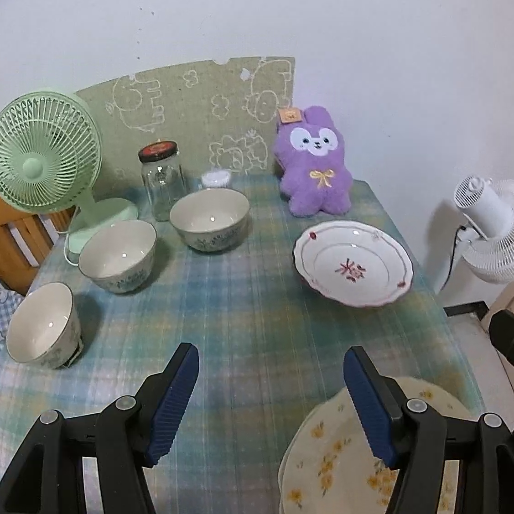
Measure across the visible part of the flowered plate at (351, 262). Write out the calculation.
Physical span ≈ 17.5 cm
Edges: (294, 246), (411, 281)
Span in the image = √((411 - 294)² + (281 - 246)²) = 122 px
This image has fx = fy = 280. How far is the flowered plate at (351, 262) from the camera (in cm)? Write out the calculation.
Distance = focal length · physical span / span in the image = 280 · 17.5 / 122 = 40.2 cm
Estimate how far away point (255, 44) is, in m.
0.395
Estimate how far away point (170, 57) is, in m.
0.391
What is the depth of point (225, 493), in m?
0.209
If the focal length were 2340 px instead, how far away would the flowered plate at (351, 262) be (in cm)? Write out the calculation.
Distance = focal length · physical span / span in the image = 2340 · 17.5 / 122 = 335.7 cm
